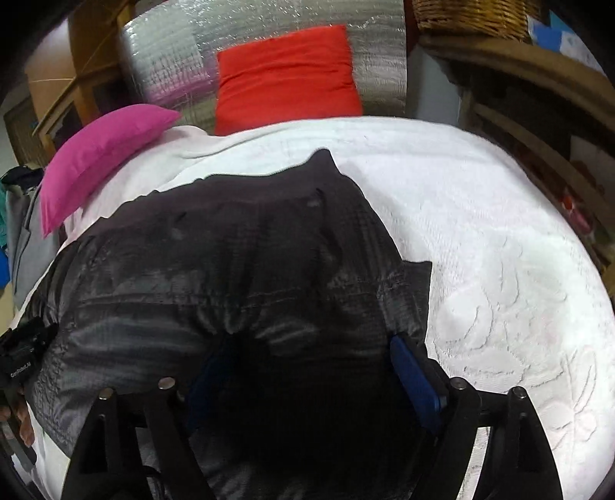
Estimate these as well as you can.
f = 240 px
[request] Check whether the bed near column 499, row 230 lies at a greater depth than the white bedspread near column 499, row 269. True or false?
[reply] True.
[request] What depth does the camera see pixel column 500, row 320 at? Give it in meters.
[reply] 0.132 meters.
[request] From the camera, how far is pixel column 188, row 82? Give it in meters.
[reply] 0.566 meters.
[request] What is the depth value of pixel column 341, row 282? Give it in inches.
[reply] 5.1 inches.
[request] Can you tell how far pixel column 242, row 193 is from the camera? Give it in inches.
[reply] 8.2 inches.
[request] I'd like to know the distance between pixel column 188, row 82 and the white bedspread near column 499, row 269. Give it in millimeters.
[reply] 979 millimeters.
